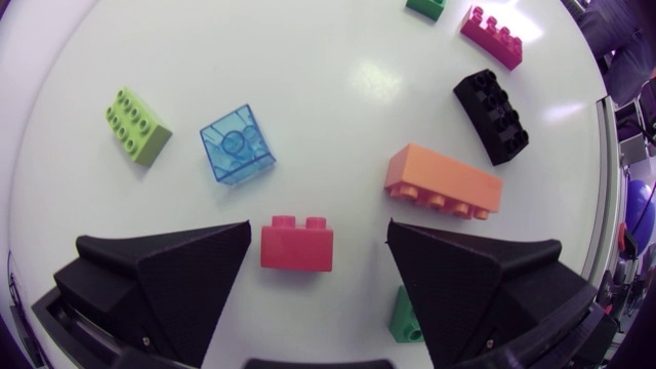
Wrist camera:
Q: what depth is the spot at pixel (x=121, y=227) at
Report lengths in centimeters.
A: 12.8
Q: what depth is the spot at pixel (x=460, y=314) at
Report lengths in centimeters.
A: 4.6
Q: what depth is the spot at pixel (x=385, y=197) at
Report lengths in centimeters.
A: 12.9
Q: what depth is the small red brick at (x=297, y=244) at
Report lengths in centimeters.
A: 9.5
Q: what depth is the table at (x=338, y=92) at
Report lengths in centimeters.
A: 14.1
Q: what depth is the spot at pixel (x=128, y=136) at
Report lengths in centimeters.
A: 12.0
